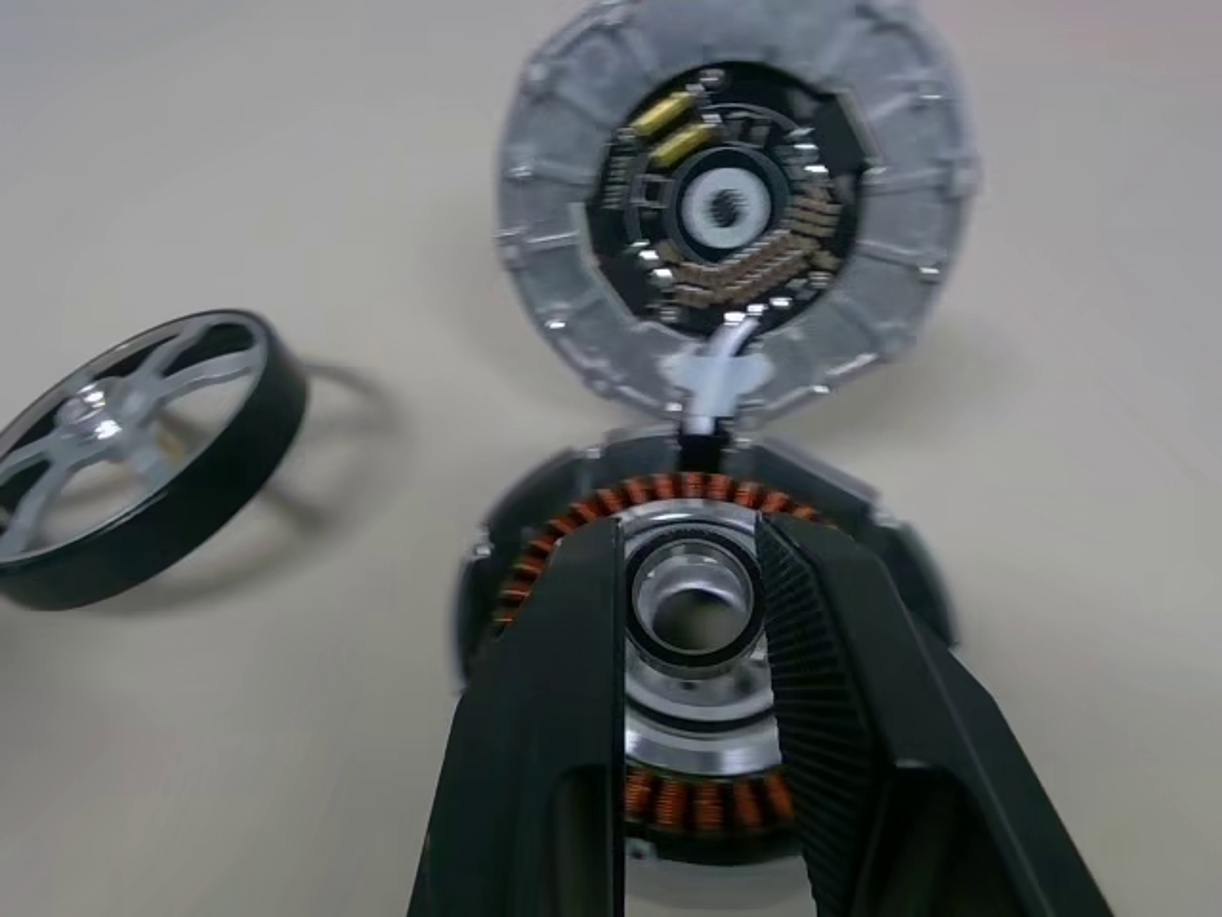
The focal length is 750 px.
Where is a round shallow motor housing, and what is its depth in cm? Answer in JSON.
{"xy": [715, 161], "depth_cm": 14.6}
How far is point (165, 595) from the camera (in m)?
0.170
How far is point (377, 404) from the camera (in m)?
0.209
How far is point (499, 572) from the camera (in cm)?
14.7
